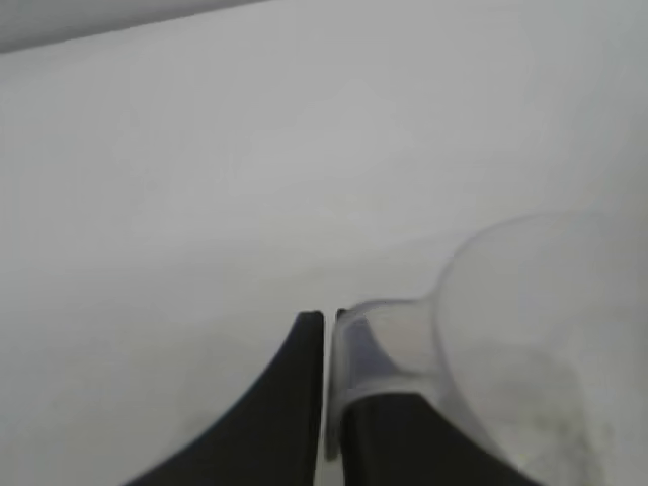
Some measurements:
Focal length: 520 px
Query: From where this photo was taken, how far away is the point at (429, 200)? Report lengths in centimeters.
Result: I'd estimate 22.5 centimeters.
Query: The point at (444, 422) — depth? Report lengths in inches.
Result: It's roughly 3.0 inches from the lens.
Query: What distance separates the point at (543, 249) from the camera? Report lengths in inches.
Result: It's about 8.0 inches away.
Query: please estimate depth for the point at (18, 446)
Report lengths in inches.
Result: I'd say 6.9 inches.
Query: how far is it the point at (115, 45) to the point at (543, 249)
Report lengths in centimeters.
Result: It's about 27.6 centimeters.
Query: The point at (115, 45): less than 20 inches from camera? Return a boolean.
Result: true
